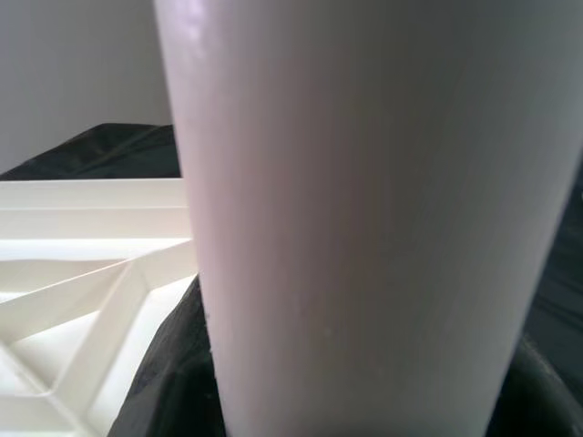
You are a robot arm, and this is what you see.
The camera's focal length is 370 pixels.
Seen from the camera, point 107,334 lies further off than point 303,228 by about 17.9 centimeters.
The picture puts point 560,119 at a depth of 4.5 centimeters.
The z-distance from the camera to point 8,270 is 26.6 centimeters.
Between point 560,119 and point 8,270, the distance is 33.0 centimeters.
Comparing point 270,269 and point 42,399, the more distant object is point 42,399.
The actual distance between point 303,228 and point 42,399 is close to 21.8 centimeters.
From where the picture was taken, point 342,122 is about 4.1 centimeters away.
